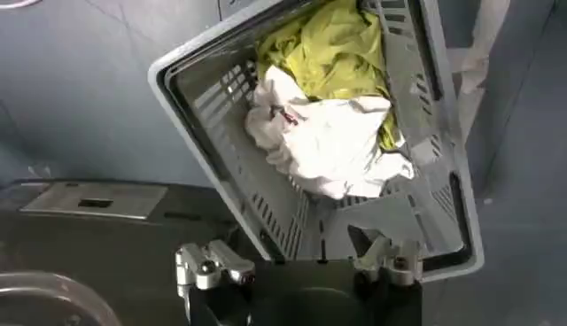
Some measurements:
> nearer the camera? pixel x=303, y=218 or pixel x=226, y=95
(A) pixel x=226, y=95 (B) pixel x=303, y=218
(A) pixel x=226, y=95
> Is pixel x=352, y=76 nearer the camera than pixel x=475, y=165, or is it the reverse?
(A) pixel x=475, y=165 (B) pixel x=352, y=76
(B) pixel x=352, y=76
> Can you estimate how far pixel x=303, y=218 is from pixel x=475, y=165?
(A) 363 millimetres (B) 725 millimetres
(A) 363 millimetres
